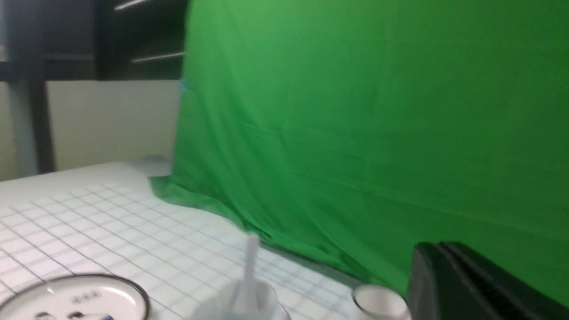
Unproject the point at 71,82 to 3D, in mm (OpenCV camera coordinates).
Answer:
(-836, -319, 1531)

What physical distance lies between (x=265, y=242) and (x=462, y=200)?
1.226 ft

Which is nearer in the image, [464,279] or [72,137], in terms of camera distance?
[464,279]

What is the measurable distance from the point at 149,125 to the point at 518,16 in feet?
3.865

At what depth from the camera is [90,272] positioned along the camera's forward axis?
0.641 m

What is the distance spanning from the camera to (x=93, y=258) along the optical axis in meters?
0.677

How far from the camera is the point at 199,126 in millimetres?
923

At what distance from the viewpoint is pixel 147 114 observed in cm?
140.3

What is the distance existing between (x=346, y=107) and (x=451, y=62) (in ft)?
0.605

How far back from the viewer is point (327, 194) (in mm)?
752

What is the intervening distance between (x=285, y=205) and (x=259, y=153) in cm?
12.0

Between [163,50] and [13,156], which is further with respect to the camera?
[13,156]

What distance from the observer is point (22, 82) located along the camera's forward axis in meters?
1.416

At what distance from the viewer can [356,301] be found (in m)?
0.538

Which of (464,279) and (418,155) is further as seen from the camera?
(418,155)

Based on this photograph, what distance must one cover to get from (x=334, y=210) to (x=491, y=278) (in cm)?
66.0

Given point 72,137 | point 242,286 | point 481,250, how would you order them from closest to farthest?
point 242,286 < point 481,250 < point 72,137

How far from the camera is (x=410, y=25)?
0.636 meters

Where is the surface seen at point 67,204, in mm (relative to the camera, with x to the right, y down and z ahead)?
(-472, 78, 851)

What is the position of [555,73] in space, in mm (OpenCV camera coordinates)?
(348, -125, 535)

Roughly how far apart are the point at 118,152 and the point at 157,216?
76.6cm

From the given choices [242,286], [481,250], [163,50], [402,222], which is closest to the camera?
[242,286]

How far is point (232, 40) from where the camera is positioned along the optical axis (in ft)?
2.762
